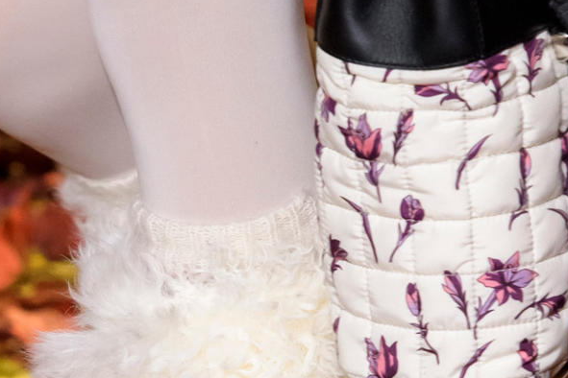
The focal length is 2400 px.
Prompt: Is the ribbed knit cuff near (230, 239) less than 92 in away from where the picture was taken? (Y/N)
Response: Y

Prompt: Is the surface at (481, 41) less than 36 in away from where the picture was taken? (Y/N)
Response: N

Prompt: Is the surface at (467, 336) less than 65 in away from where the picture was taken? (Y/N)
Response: Y

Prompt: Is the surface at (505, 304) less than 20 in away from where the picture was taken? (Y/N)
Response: N

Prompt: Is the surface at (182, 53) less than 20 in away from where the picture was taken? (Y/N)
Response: N

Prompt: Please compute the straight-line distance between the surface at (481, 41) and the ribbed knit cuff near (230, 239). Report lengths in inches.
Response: Somewhere around 7.3 in.

